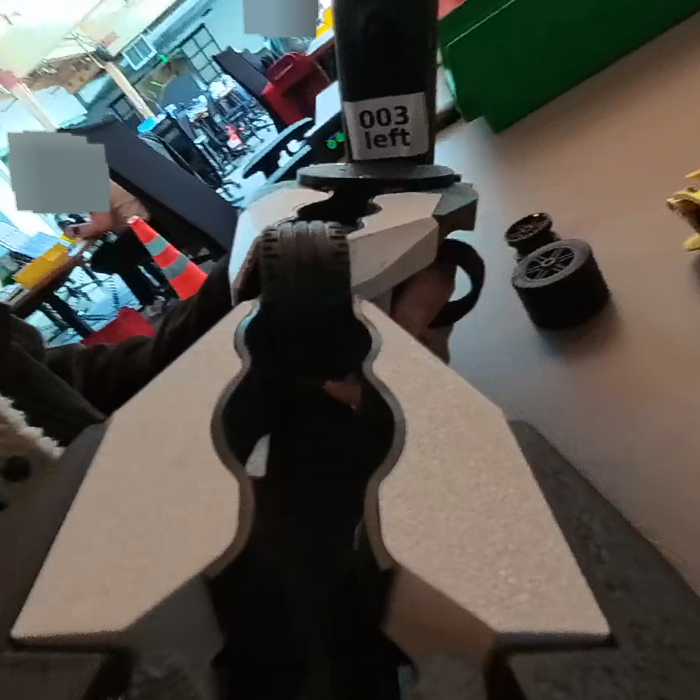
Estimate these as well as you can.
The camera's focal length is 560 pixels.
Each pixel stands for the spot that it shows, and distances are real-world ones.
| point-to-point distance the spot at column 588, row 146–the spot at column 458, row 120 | 0.294m |
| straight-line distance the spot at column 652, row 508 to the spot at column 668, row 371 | 0.070m |
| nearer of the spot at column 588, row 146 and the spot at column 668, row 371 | the spot at column 668, row 371 |
